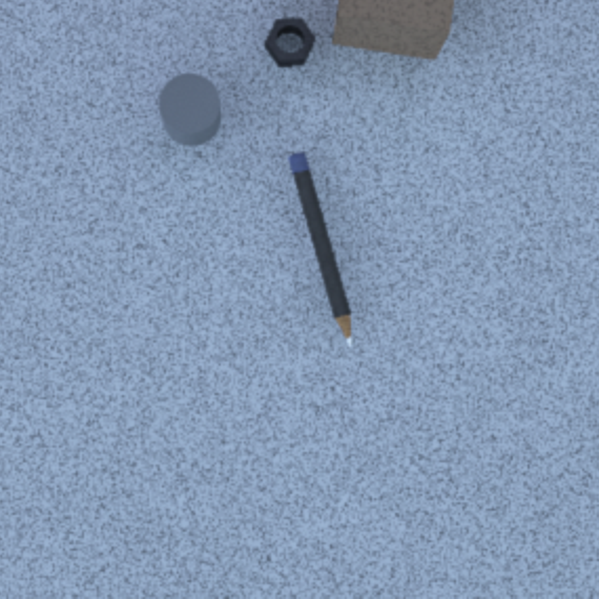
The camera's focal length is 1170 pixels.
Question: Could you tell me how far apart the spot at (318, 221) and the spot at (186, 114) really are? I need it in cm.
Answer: ~12.1 centimetres

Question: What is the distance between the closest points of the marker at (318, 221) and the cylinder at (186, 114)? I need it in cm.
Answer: ~5.6 centimetres

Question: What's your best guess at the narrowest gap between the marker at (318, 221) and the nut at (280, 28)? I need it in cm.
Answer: ~6.8 centimetres

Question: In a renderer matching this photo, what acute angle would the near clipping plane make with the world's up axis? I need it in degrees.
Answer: ~83 deg

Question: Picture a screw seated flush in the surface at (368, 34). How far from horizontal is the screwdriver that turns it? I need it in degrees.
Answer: ~0 deg

